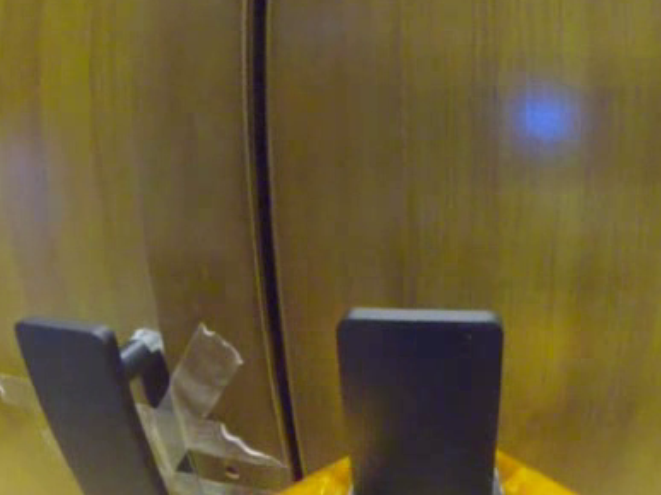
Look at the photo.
Question: Let me know the depth of the spot at pixel (463, 473). Tell me briefly.
Answer: Close to 10.4cm.

Question: Distance from the spot at pixel (574, 379) to the spot at pixel (627, 270)? Tell me briefly.
Answer: About 3.6cm apart.

Question: please estimate depth for the spot at pixel (627, 270)
Tell me briefly.
Answer: Somewhere near 11.3cm.

Question: Calculate the distance from the spot at pixel (147, 299) to the spot at pixel (535, 250). Answer in a sentence.
Answer: They're about 10.5cm apart.

Question: Is it the case that the spot at pixel (535, 250) is closer to the camera than the spot at pixel (147, 299)?
Answer: Yep

Question: Depth estimate for the spot at pixel (528, 202), please. Tell me briefly.
Answer: Close to 11.5cm.

Question: How far away does the spot at pixel (574, 379) sit from the point where this was shot? Answer in a sentence.
Answer: That's 12.5cm.

Question: The spot at pixel (463, 473) to the spot at pixel (554, 420), how far? Tell me briefly.
Answer: Somewhere around 4.1cm.

